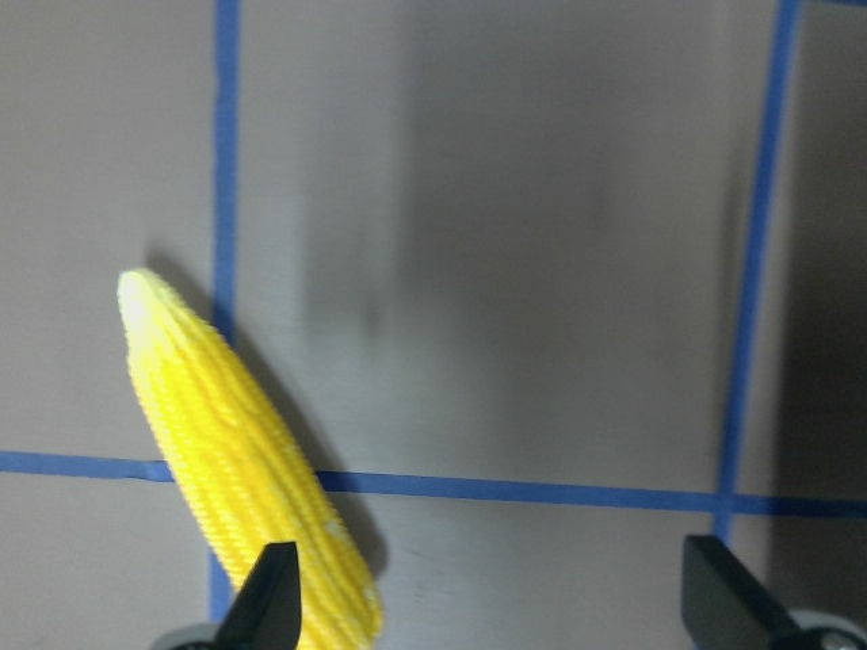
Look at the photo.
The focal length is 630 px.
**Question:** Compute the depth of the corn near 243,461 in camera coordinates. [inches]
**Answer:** 10.1 in

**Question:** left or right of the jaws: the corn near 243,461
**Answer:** left

